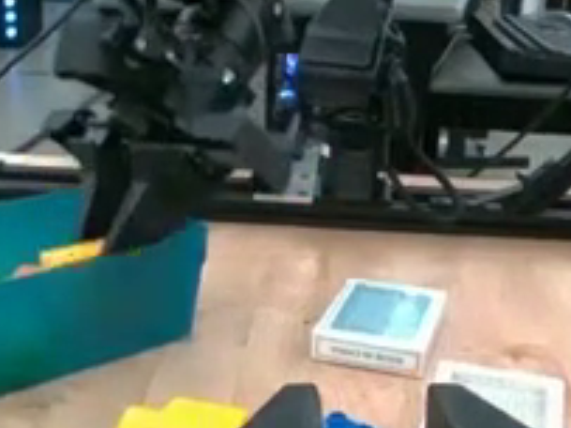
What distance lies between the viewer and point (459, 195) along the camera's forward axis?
0.768 m

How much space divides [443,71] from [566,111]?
0.519 ft

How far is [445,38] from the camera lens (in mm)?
1147

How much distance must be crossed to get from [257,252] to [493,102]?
487 mm

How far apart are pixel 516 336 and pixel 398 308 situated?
7.8 centimetres

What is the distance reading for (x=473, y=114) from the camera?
42.89 inches

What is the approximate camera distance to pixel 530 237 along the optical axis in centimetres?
75.0

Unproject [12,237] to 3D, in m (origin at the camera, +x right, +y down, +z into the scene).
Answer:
(-0.170, 0.015, 0.565)

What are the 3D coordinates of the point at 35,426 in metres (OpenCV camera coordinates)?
(-0.126, 0.107, 0.453)

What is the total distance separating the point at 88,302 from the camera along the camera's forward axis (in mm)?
494

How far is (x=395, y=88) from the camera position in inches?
29.43

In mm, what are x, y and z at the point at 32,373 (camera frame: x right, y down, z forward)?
(-137, 86, 487)

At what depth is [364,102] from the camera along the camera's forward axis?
0.741m

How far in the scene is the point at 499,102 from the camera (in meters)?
1.074

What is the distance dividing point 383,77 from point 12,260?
0.331 metres

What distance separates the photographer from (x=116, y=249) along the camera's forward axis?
50.7 cm
